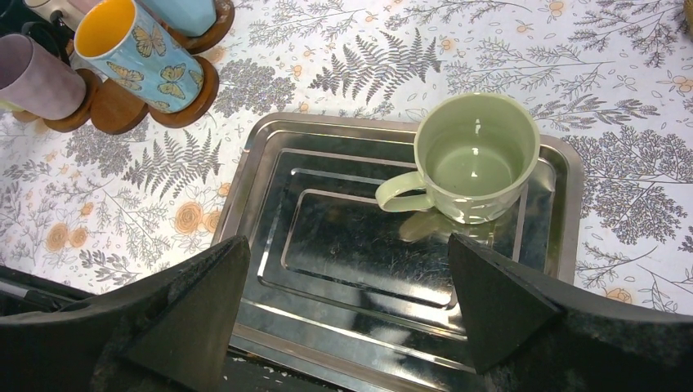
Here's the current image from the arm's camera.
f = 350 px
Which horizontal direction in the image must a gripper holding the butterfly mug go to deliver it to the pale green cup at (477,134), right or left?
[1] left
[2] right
[2] right

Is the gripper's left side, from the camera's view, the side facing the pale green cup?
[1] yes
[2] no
[2] no

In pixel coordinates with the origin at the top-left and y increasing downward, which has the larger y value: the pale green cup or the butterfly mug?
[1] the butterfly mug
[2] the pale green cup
[2] the pale green cup

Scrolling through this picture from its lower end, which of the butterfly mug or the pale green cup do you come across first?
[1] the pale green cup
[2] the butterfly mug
[1] the pale green cup

